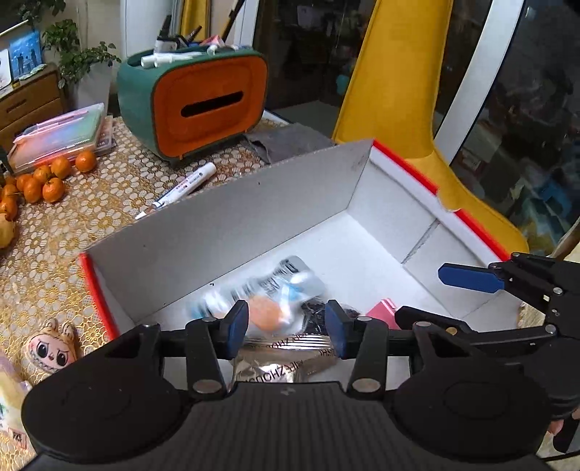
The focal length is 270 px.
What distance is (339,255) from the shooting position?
0.961 feet

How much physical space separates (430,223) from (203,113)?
0.980 feet

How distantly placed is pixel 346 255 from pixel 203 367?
0.246m

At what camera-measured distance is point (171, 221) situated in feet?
0.534

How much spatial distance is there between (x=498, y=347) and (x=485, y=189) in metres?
1.470

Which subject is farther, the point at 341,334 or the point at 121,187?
the point at 121,187

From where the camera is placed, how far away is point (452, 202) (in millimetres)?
454

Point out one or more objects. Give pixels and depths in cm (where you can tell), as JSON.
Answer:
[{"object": "silver snack pouch", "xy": [264, 294]}, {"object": "white marker", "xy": [181, 188], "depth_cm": 30.2}, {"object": "plush toy", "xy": [49, 350]}]

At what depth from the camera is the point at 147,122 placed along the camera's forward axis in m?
0.270

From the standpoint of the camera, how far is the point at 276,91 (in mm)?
1633

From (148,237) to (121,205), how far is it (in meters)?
0.181

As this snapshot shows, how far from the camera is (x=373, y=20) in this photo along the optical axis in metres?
0.318

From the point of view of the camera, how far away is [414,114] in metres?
0.387

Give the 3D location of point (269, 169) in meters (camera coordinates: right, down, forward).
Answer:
(-0.013, -0.053, 0.195)

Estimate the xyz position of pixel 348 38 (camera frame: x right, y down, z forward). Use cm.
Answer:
(49.9, -165.5, 172.8)

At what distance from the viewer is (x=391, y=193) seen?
0.888 ft

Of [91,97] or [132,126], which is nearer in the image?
[132,126]

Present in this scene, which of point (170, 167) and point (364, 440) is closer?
point (364, 440)
